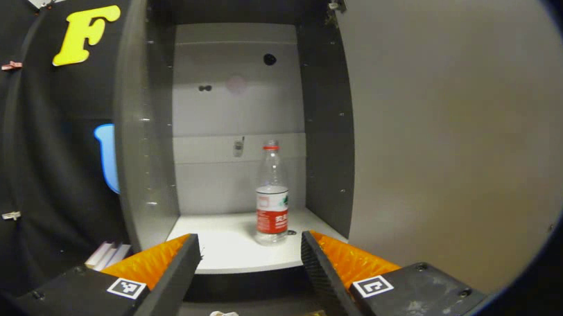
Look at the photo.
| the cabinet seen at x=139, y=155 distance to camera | 292 millimetres. |
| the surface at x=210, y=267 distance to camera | 319 millimetres. |
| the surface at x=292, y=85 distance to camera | 596 millimetres. |
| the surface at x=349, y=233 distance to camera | 384 millimetres. |
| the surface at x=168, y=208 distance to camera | 438 millimetres. |
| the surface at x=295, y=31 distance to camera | 578 millimetres. |
